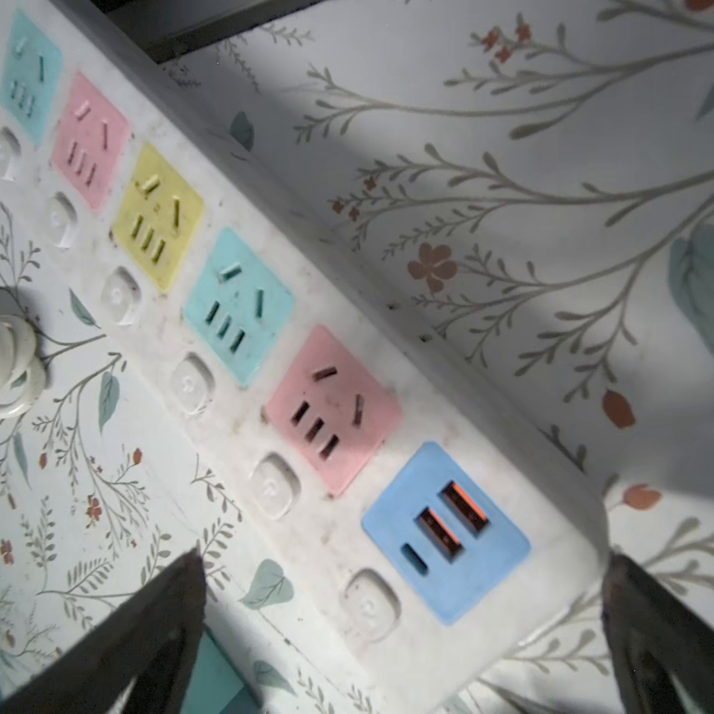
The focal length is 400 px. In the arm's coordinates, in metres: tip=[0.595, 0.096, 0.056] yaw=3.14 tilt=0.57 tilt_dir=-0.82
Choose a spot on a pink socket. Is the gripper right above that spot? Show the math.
Pink socket: at (332, 408)
Where the gripper would land: (412, 557)
Error right in the image ≈ -0.022 m
Error up in the image ≈ 0.034 m
Image right, in the arm's axes = (cos(yaw), sin(yaw)) = (cos(3.14), sin(3.14)) = (-1.000, 0.002)
Image up, in the arm's axes = (-sin(yaw), cos(yaw)) = (-0.002, -1.000)
Move = error right * image right + error up * image up = -0.022 * (-1.000, 0.002) + 0.034 * (-0.002, -1.000) = (0.022, -0.034) m
New position = tip + move = (0.595, 0.096) + (0.022, -0.034) = (0.617, 0.062) m
Distance to move = sqrt(0.022^2 + (-0.034)^2) = 0.040 m
Lined up (within 0.02 m)? 0.040 >= 0.02, so no
